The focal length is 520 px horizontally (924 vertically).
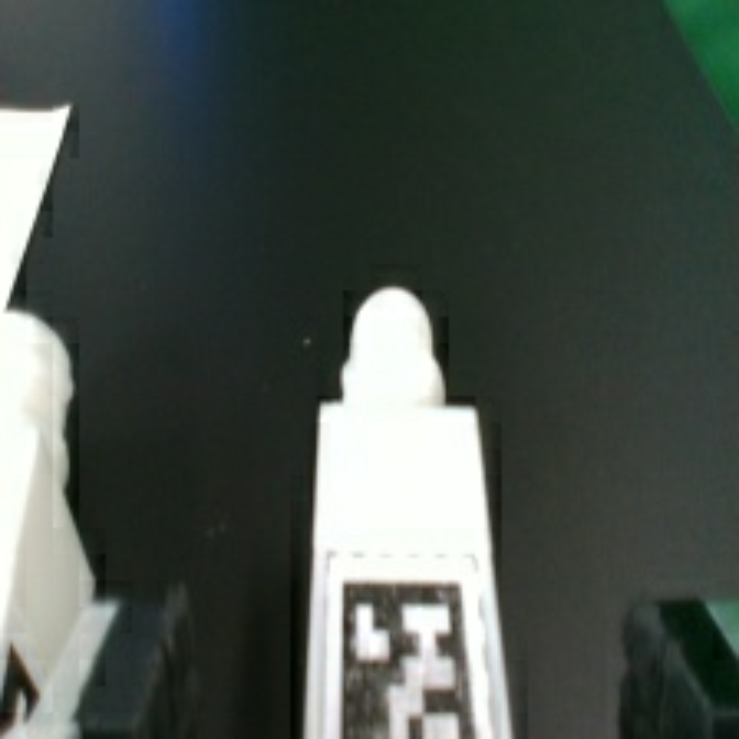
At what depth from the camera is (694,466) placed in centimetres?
13.6

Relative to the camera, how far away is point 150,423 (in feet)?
0.440

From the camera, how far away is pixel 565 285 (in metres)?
0.163

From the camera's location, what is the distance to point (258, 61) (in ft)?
0.691

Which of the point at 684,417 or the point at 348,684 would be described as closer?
the point at 348,684

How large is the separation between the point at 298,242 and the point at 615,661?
10.9cm

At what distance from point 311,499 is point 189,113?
4.35 inches

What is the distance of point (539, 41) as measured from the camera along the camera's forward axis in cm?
22.5

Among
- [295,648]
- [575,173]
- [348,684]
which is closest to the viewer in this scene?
[348,684]

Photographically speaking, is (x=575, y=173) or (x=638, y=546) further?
(x=575, y=173)

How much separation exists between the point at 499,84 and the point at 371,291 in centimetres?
8.9

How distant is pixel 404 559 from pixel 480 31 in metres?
0.177

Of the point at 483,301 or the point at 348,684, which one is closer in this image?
the point at 348,684

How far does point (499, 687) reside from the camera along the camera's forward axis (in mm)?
79

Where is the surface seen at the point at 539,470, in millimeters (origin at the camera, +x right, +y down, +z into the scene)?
(42, 15, 134)

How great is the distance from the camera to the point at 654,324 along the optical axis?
15.7 cm

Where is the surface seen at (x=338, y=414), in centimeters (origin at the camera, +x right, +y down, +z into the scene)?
(-0.7, 0.5, 9.9)

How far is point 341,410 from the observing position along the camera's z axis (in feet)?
0.326

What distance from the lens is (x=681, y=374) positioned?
149mm

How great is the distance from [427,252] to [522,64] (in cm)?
8.4

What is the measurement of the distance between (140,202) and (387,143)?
0.085 metres

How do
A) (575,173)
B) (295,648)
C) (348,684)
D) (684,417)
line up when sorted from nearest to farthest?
(348,684) < (295,648) < (684,417) < (575,173)

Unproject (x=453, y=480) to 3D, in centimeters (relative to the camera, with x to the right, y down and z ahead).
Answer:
(1.4, 1.2, 9.4)
